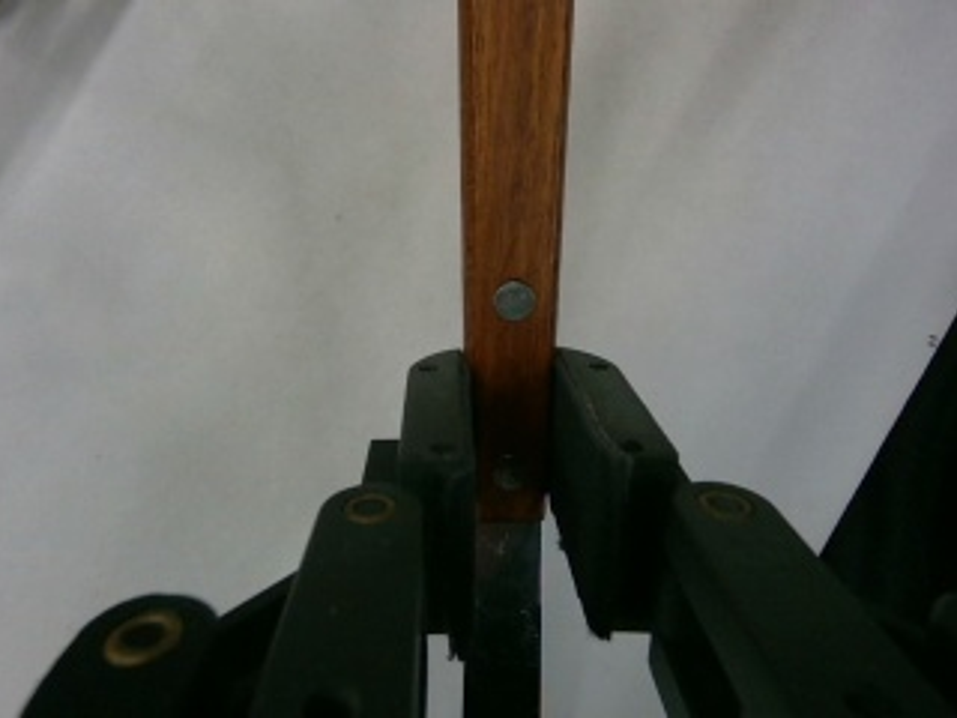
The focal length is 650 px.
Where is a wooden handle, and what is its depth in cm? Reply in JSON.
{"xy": [512, 31], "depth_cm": 7.5}
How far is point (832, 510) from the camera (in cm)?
16.0
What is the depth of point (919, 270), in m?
0.162
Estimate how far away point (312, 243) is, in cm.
15.3
